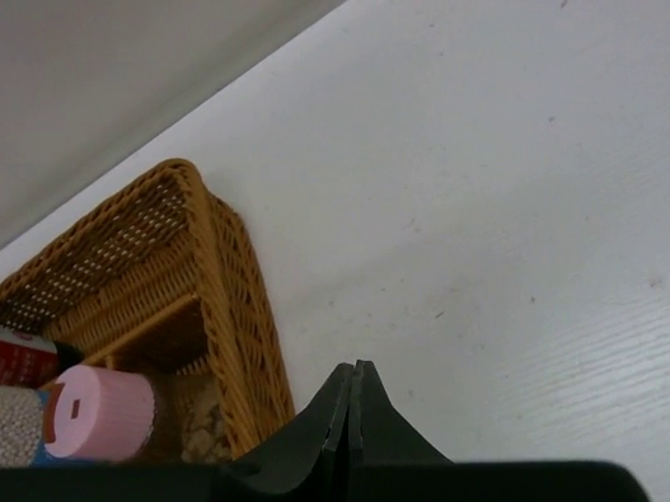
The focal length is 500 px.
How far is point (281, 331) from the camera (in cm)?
35.0
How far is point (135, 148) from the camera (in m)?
0.539
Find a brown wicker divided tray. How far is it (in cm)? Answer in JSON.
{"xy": [151, 285], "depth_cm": 41.6}
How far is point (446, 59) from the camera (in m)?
0.359
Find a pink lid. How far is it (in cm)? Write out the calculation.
Position in the image: (98, 418)
Edges: (48, 408), (151, 420)
Apparent span = sqrt((151 - 48)**2 + (420 - 408)**2) = 104 px
True span ~ 5.3 cm
Distance from the camera = focal length * true span / apparent span = 500 * 5.3 / 104 = 25.5 cm
